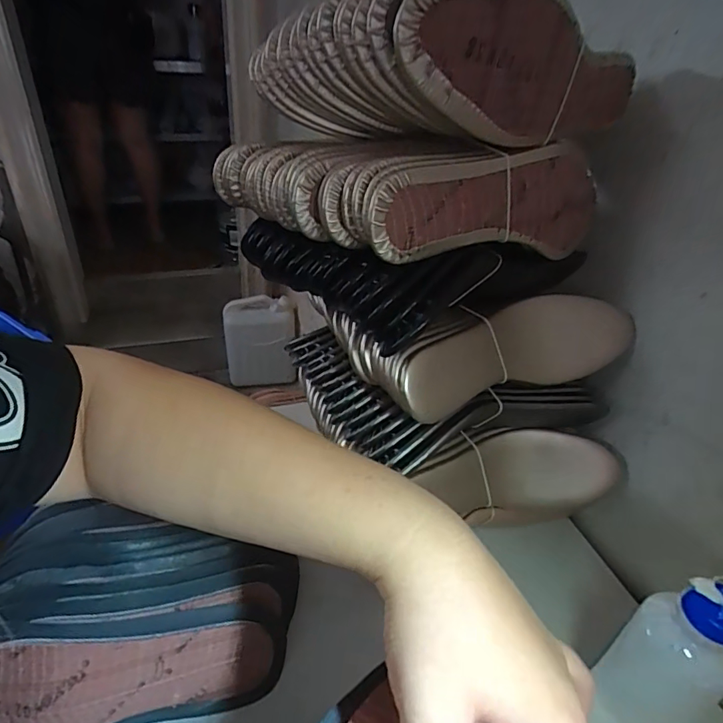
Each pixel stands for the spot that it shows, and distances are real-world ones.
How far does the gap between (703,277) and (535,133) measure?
0.179 meters

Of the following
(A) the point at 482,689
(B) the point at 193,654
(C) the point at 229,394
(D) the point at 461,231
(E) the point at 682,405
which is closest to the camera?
(A) the point at 482,689

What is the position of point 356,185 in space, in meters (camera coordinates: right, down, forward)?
(-0.003, -0.104, 0.286)

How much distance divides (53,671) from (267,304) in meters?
1.537

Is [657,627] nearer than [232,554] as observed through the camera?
Yes

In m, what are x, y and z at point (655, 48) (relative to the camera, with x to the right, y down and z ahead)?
(0.217, -0.232, 0.367)

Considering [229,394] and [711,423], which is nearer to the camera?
[229,394]

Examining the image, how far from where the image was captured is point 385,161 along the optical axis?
0.914ft

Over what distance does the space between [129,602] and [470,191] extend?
0.377 m

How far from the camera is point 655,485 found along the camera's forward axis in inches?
16.89

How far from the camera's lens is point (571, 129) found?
0.337m

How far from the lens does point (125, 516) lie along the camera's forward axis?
0.412m

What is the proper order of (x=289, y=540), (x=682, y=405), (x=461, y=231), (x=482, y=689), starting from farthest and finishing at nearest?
(x=682, y=405)
(x=461, y=231)
(x=289, y=540)
(x=482, y=689)

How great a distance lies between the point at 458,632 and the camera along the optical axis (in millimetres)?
185

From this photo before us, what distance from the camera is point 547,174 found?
1.058ft

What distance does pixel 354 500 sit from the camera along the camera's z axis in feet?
0.718

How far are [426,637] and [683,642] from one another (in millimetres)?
206

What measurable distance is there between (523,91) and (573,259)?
161mm

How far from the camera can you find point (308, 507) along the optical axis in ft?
0.727

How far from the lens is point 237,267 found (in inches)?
82.77

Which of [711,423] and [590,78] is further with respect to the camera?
[711,423]

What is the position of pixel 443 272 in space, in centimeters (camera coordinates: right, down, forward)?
(5.2, -5.7, 31.1)

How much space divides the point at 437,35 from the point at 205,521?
0.284m
